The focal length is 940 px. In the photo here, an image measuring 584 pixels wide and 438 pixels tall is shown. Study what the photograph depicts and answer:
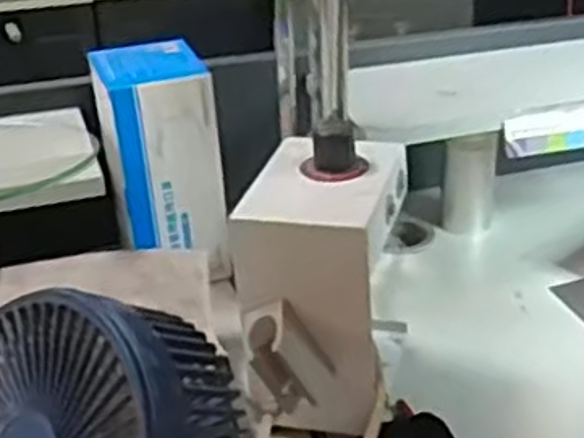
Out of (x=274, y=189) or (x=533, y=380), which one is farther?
(x=533, y=380)

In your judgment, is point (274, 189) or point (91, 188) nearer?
point (274, 189)

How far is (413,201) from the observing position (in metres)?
0.911

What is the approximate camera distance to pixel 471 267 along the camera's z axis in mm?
853

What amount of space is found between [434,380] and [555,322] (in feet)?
0.400

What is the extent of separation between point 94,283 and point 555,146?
1.280 ft

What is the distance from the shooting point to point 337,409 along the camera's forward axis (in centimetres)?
59.3

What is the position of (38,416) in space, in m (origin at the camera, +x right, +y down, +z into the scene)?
(-0.122, 0.095, 0.459)

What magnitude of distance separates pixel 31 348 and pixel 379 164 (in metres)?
0.249

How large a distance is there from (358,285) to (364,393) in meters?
0.080

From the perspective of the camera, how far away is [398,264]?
81.5 cm

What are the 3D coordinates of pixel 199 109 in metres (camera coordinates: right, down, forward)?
(-0.071, -0.085, 0.737)

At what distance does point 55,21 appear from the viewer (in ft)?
5.640

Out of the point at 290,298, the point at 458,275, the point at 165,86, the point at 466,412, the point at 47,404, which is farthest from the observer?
the point at 458,275

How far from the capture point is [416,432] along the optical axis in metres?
0.599

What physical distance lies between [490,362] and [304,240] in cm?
22.2

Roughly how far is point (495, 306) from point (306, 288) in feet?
0.849

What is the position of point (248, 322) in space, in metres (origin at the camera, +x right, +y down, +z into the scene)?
(-0.027, 0.065, 0.587)

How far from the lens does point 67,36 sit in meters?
1.730

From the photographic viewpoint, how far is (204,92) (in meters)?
0.732

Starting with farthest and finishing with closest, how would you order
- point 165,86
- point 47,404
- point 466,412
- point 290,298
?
point 165,86 → point 466,412 → point 290,298 → point 47,404

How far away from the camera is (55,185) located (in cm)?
69.2

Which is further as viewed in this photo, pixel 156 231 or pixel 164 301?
pixel 156 231
